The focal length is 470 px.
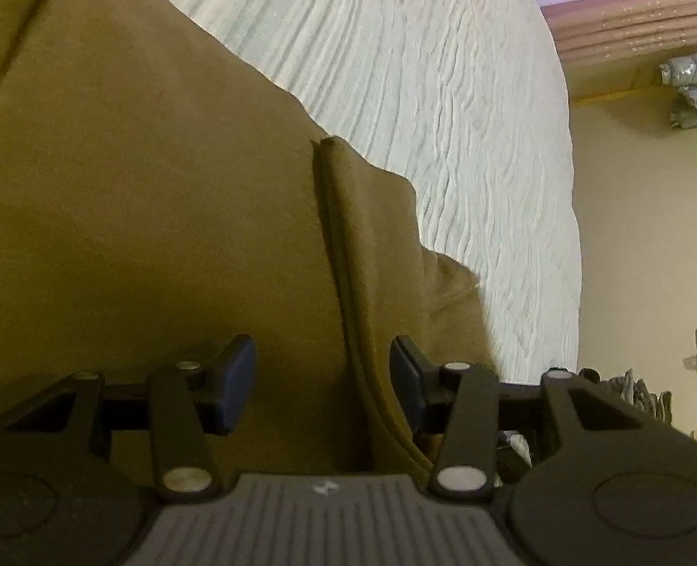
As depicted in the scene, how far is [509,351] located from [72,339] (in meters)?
0.53

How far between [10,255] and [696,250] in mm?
2123

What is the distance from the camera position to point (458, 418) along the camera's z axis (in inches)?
3.29

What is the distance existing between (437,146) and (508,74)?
0.41 m

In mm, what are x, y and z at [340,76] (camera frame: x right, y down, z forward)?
(-4, -134, 289)

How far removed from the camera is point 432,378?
0.11 metres

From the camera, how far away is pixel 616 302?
1726 mm

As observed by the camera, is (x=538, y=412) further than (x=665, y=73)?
No

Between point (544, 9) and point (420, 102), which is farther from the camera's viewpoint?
point (544, 9)

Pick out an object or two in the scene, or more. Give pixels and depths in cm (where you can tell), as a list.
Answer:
- cloth (341, 233)
- olive-brown garment (121, 208): 14.6 cm

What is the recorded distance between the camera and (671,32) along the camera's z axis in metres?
1.43

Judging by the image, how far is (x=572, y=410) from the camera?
82mm

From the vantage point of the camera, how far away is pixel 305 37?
0.855 ft

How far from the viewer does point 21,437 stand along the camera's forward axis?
6.3 cm

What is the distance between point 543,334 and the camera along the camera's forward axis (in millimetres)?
737

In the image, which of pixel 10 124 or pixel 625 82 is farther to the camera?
pixel 625 82

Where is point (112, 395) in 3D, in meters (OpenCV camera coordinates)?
(-0.050, 0.025, 0.090)

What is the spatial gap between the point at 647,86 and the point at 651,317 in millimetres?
1144
